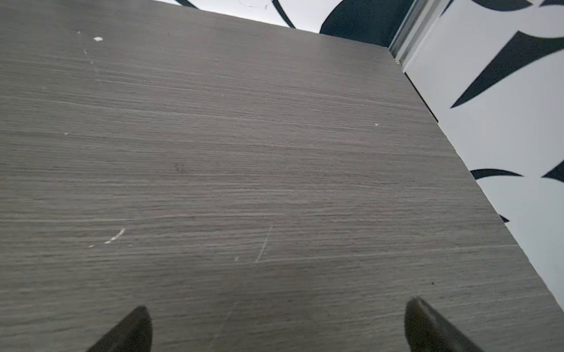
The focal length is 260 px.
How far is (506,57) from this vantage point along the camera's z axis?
304mm

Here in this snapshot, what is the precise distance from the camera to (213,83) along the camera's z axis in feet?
0.88

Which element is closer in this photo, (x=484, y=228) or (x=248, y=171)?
(x=248, y=171)

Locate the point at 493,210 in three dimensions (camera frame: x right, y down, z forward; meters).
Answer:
(0.214, 0.032, 0.266)

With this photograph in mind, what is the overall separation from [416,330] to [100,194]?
185 mm

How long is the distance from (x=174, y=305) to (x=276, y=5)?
394 mm

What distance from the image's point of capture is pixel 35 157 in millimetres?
178

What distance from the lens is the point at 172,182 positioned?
191 mm

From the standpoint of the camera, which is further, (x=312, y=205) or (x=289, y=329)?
(x=312, y=205)

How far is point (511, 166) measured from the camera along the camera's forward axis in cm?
30.5

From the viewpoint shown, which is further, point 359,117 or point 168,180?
point 359,117

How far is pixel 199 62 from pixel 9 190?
7.46 inches

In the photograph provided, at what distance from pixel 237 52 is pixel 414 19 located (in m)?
0.31

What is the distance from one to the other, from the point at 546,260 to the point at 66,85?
486 millimetres

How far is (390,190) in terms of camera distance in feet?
0.80

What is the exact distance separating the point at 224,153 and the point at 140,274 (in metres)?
0.10

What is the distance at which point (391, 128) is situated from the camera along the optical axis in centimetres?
30.4

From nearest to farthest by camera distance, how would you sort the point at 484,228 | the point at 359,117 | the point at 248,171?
the point at 248,171
the point at 484,228
the point at 359,117

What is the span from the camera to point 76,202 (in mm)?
168

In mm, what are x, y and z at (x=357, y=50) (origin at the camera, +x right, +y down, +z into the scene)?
(118, -184, 396)

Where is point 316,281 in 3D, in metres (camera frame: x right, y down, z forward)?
(0.023, 0.064, 0.176)

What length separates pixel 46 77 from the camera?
220mm

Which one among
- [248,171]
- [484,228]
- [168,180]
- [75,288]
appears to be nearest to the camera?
[75,288]
